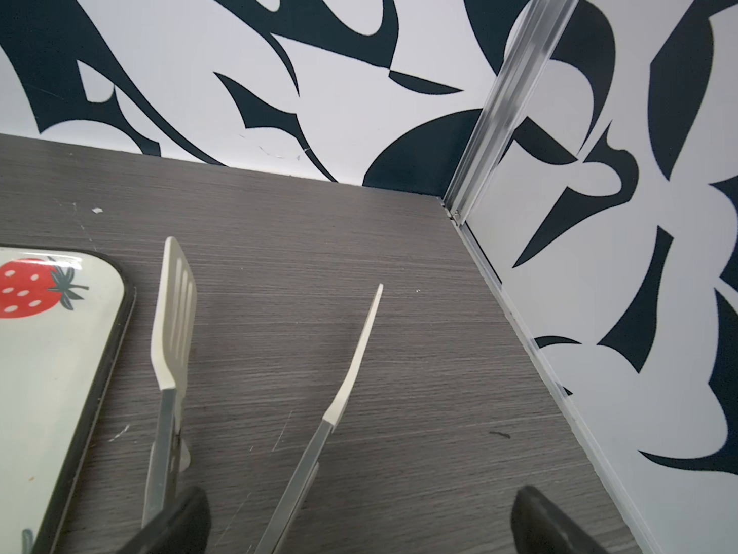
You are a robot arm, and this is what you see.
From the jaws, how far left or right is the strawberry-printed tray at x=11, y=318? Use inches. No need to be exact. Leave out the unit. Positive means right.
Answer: -9
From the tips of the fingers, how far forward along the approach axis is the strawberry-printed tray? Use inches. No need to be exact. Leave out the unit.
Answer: 5
